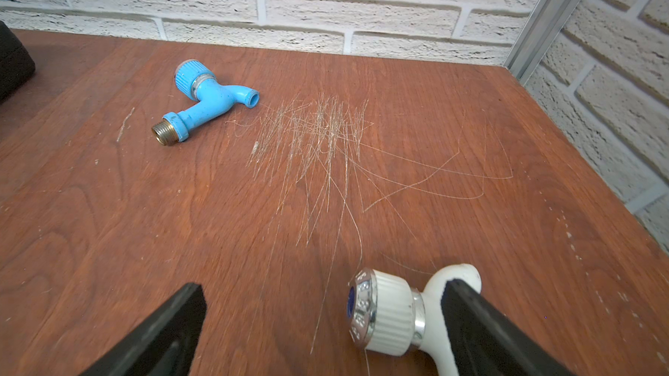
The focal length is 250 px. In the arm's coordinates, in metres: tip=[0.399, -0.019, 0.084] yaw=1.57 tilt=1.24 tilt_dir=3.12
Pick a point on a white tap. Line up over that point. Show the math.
White tap: at (390, 313)
Where the gripper would land: (322, 340)
Offset right in the image: about 0.033 m
Offset up in the image: about 0.005 m
Image right, in the arm's axes = (cos(yaw), sin(yaw)) = (cos(1.57), sin(1.57)) = (0.001, 1.000)
Image up, in the arm's axes = (-sin(yaw), cos(yaw)) = (-1.000, 0.001)
Move = offset right * image right + offset up * image up = 0.033 * (0.001, 1.000) + 0.005 * (-1.000, 0.001) = (-0.005, 0.033) m
Target = tip + move = (0.399, -0.019) + (-0.005, 0.033) = (0.394, 0.014) m
Distance to move = sqrt((-0.005)^2 + 0.033^2) = 0.033 m
Lined up before the move (within 0.02 m)? 0.033 >= 0.02, so no
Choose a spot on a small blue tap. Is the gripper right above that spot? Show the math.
Small blue tap: at (203, 99)
Where the gripper would land: (322, 340)
Offset right in the image: about -0.124 m
Offset up in the image: about 0.182 m
Image right, in the arm's axes = (cos(yaw), sin(yaw)) = (cos(1.57), sin(1.57)) = (0.001, 1.000)
Image up, in the arm's axes = (-sin(yaw), cos(yaw)) = (-1.000, 0.001)
Move = offset right * image right + offset up * image up = -0.124 * (0.001, 1.000) + 0.182 * (-1.000, 0.001) = (-0.182, -0.124) m
Target = tip + move = (0.399, -0.019) + (-0.182, -0.124) = (0.217, -0.143) m
Distance to move = sqrt((-0.182)^2 + (-0.124)^2) = 0.220 m
Lined up (within 0.02 m)? 0.220 >= 0.02, so no
